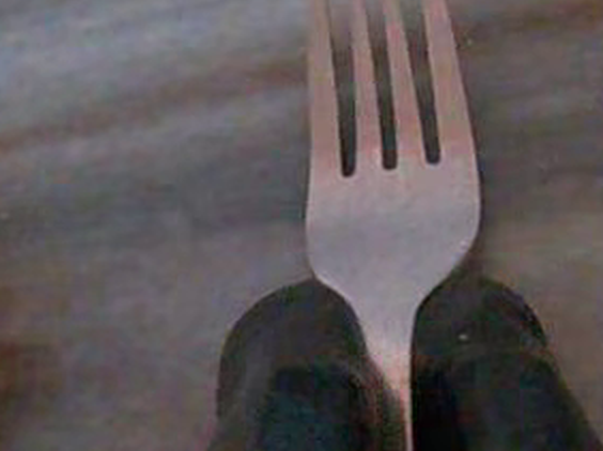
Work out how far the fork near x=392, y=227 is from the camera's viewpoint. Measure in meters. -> Roughly 0.110 m
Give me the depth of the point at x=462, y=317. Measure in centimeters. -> Roughly 8.8 cm
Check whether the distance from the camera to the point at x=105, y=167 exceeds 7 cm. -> Yes
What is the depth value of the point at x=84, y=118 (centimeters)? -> Roughly 14.1 cm
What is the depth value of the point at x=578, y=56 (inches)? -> Roughly 4.9 in
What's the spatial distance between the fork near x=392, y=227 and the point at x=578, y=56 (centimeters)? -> Roughly 4.0 cm
